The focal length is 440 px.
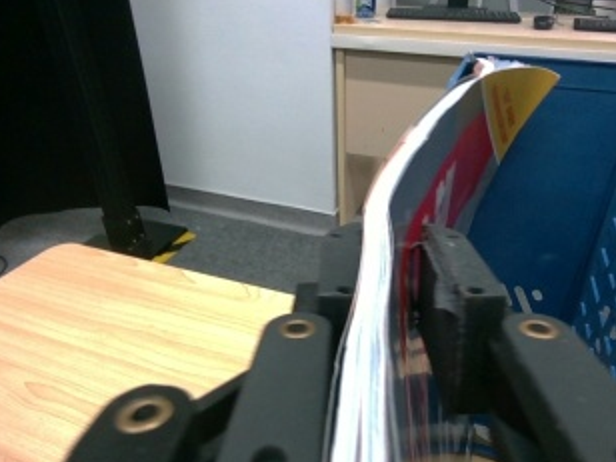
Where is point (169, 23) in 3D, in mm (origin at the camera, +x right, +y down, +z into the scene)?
(-464, -701, 1513)

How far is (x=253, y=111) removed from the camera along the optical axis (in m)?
1.564

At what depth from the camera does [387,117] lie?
1399mm

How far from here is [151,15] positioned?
1.525m

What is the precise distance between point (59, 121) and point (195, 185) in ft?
1.758

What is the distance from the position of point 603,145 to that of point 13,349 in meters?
0.506

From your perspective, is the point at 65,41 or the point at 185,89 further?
the point at 185,89

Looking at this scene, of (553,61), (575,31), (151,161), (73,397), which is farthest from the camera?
(151,161)

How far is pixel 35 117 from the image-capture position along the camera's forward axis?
4.823 feet

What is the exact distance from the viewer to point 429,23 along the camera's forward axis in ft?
4.366

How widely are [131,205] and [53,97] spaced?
41.1 centimetres

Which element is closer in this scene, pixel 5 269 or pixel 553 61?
pixel 553 61

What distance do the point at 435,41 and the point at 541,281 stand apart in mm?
1128

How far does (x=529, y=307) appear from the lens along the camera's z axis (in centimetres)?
25.8

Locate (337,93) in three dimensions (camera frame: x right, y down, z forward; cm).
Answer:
(9.6, -44.9, 141.1)

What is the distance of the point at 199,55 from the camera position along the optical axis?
153.3 centimetres

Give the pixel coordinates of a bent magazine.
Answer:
(431, 143)

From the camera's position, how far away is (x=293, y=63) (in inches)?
55.47
